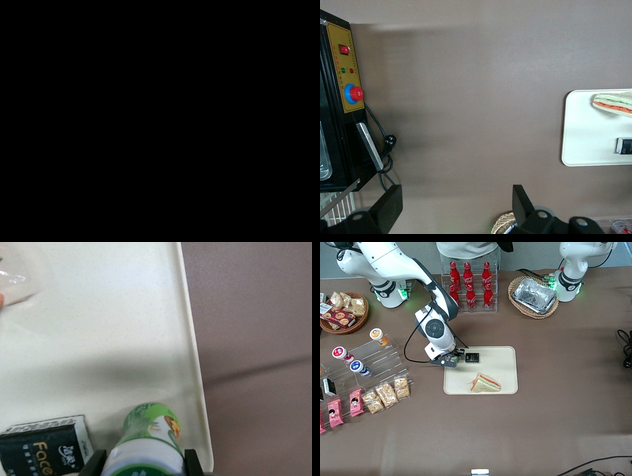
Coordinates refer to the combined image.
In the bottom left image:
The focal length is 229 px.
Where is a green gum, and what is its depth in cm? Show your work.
Location: (147, 467)
Edge pixels: (105, 462), (183, 462)
Span in pixels = 183 - 105 = 78 px
Physical span ~ 4.5 cm
Distance = focal length * physical span / span in pixels = 229 * 4.5 / 78 = 13.2 cm
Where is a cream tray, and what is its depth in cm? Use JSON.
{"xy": [117, 326], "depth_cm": 19.2}
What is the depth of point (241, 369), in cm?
20.3
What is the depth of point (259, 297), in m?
0.187
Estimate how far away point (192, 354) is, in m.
0.196
